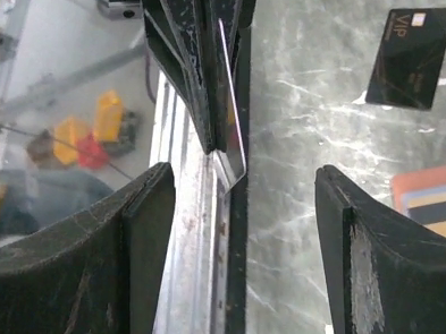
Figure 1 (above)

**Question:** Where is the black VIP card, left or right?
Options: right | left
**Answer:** right

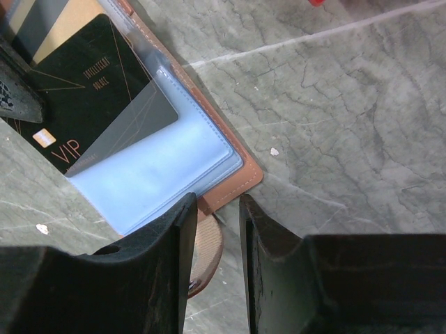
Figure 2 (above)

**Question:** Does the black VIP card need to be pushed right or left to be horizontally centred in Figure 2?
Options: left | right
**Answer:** right

